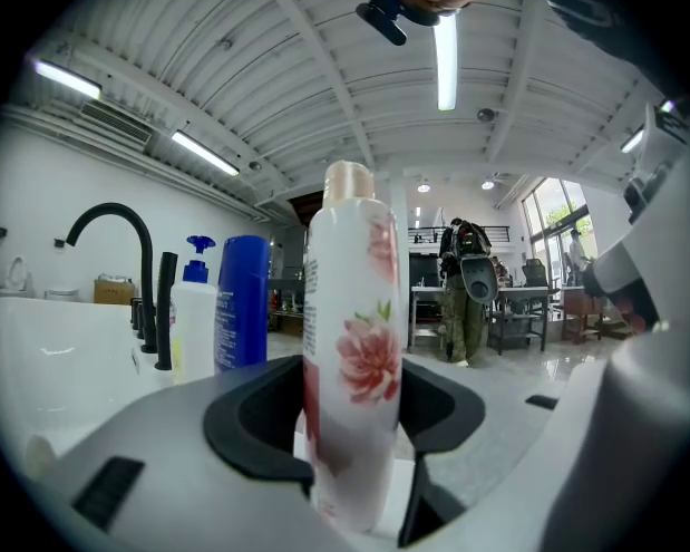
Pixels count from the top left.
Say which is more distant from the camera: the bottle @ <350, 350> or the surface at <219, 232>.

the surface at <219, 232>

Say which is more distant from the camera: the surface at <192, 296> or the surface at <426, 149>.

the surface at <426, 149>

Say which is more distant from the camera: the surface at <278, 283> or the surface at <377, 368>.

the surface at <278, 283>

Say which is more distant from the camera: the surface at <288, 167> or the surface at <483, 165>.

the surface at <288, 167>

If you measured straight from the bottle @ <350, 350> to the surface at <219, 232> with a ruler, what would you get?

418 cm

